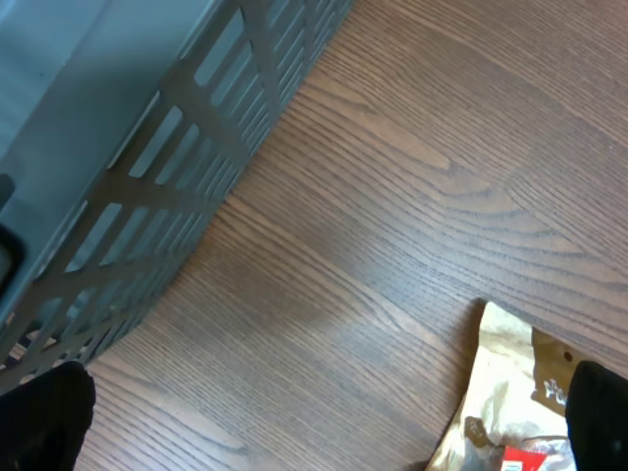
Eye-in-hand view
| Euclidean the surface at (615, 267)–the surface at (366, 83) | 0.250 meters |
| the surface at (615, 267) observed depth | 0.334 meters |
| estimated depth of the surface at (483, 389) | 0.310 meters |
